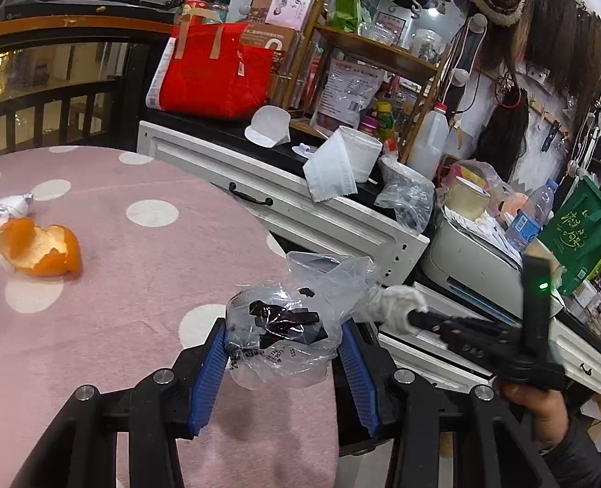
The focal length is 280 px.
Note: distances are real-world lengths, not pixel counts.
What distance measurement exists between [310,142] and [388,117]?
0.816 feet

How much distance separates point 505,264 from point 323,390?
0.485 meters

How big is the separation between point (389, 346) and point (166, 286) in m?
0.608

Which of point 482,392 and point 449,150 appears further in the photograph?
point 449,150

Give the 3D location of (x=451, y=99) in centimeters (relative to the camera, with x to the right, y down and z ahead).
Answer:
(44.2, -42.1, 64.6)

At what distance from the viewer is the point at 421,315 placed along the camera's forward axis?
0.897ft

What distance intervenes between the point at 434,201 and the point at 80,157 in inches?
27.55

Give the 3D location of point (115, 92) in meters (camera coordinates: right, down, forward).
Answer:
(-0.839, -0.714, 0.947)

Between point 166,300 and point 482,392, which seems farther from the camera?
point 166,300

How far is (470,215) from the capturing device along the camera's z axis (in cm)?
53.2

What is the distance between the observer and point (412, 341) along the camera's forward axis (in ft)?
2.186

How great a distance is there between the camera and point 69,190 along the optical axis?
300 millimetres

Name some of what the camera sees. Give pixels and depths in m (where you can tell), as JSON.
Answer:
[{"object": "crumpled clear plastic bag", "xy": [281, 335]}, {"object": "red bag", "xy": [213, 70], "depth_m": 0.546}, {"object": "pink dotted table", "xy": [126, 312], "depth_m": 0.200}, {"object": "orange peel", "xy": [44, 248]}, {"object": "paper roll", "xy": [345, 161], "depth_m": 0.528}, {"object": "dark railing", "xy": [12, 107]}]

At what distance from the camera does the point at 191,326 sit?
8.54 inches

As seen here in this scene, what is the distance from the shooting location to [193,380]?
2.98 inches

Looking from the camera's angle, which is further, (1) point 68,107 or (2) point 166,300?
(1) point 68,107

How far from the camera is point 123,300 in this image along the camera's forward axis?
0.681 feet

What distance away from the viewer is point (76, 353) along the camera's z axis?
0.493 ft
